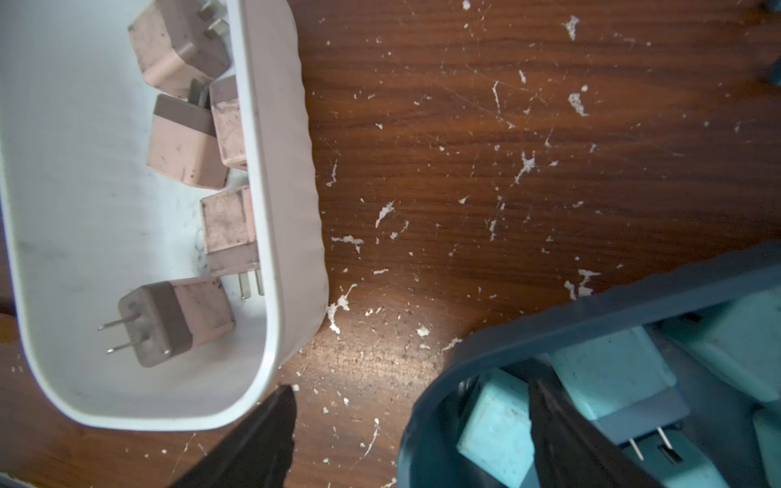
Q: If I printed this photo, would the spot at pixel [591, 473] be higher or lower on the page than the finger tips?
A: In the photo, the spot at pixel [591, 473] appears lower than the finger tips.
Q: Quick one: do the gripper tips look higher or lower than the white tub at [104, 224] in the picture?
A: In the picture, the gripper tips appear lower than the white tub at [104, 224].
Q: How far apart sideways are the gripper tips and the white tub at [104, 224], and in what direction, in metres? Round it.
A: Should be 0.20 m to the left.
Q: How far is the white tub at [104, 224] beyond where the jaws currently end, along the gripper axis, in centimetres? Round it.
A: Roughly 10 cm.
